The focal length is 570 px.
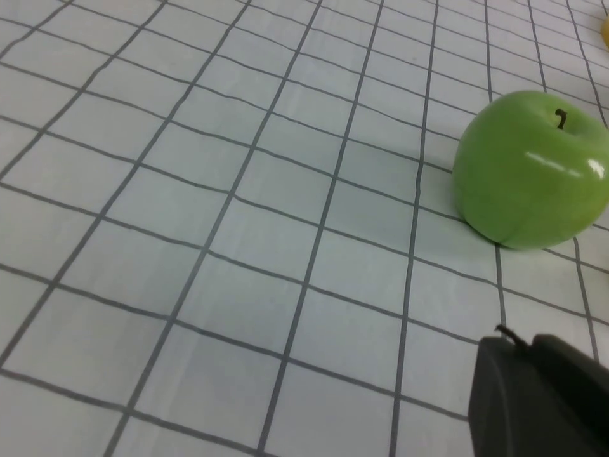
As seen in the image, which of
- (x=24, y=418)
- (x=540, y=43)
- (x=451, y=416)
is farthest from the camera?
(x=540, y=43)

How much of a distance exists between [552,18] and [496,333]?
0.434 metres

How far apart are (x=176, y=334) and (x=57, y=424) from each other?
2.08 inches

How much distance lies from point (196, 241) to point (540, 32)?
43.9 cm

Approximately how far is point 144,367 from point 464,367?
5.41 inches

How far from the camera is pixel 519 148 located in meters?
0.279

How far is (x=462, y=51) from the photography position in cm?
47.6

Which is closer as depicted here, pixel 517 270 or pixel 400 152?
pixel 517 270

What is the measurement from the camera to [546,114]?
0.286m

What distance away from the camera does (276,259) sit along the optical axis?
0.268m

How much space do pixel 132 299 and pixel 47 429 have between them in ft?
0.192

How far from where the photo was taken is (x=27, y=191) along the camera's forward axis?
10.15 inches

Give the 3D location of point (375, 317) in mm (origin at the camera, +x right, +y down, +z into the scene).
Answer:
(32, 40, 261)

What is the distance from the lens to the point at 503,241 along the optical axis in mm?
308

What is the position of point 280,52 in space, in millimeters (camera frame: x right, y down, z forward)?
(-16, -120, 395)

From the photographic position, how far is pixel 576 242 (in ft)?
1.116

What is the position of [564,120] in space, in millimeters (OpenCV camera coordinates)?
(131, -54, 291)

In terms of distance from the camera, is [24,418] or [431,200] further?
[431,200]

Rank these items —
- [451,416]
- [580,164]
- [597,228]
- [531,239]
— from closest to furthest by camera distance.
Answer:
[451,416], [580,164], [531,239], [597,228]

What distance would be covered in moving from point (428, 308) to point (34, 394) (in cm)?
17.1

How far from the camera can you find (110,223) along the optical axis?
257 mm

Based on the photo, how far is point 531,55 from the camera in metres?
0.508

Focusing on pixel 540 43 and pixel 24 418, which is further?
pixel 540 43
